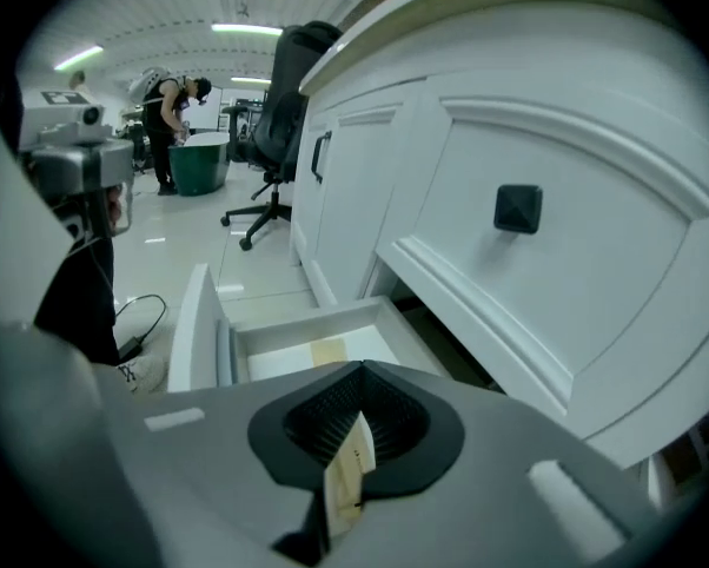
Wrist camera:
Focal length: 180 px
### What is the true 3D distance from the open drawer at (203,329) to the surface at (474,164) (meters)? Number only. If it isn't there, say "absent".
0.253

